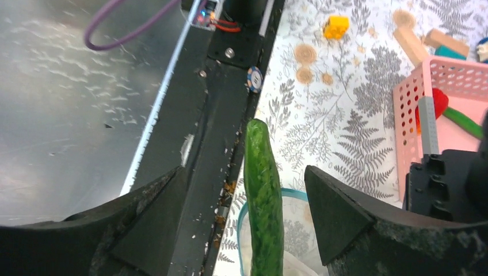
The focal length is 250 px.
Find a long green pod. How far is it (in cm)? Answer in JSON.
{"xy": [261, 177], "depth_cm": 17.8}
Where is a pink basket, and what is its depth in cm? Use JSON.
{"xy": [456, 76], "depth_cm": 37.5}
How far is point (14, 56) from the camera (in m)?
0.355
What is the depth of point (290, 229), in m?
0.343
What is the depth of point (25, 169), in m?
0.320
